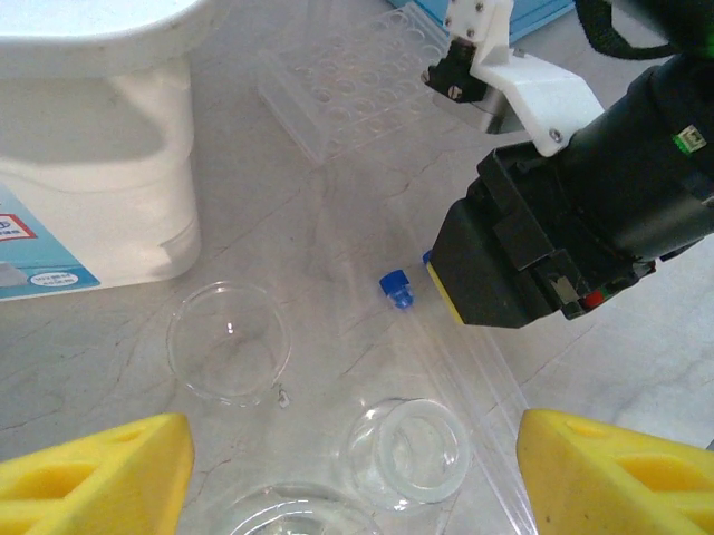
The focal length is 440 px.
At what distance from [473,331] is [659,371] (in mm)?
124

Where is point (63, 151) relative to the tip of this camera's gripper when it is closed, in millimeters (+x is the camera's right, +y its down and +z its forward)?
(-81, -68, 28)

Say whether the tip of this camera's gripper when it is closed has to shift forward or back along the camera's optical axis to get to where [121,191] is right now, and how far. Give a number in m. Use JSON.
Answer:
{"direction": "forward", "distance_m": 0.054}

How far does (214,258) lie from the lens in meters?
0.250

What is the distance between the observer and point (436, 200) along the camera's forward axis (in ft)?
0.972

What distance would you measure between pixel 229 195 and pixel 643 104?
21.3 cm

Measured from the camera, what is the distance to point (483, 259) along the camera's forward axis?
183 millimetres

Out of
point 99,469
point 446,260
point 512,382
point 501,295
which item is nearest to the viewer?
point 99,469

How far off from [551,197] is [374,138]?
0.564 feet

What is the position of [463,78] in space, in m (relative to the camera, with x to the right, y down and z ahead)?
(0.049, -0.083, 0.189)

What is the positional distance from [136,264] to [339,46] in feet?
0.786

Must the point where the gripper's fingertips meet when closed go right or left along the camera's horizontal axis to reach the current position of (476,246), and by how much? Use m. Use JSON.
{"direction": "right", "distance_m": 0.052}

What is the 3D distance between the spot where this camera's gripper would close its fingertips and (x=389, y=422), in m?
0.064

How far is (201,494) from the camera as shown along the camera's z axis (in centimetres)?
20.0

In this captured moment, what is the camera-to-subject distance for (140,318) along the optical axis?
0.750ft

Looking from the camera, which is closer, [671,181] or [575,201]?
[671,181]

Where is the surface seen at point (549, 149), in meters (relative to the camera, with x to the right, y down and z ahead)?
(0.074, -0.044, 0.161)

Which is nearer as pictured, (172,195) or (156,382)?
(172,195)

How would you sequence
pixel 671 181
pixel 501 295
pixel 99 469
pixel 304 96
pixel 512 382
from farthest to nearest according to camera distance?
1. pixel 304 96
2. pixel 512 382
3. pixel 501 295
4. pixel 671 181
5. pixel 99 469

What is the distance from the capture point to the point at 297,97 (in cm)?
27.0

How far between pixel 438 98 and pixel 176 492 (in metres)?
0.187

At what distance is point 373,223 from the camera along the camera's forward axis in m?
0.279

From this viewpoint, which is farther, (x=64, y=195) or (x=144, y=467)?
(x=64, y=195)

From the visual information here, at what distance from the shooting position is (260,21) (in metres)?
0.338

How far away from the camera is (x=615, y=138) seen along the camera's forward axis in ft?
0.471

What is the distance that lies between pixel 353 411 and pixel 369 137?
18.5 centimetres

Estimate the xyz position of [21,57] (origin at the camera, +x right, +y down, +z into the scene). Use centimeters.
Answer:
(-6.1, -3.9, 8.1)
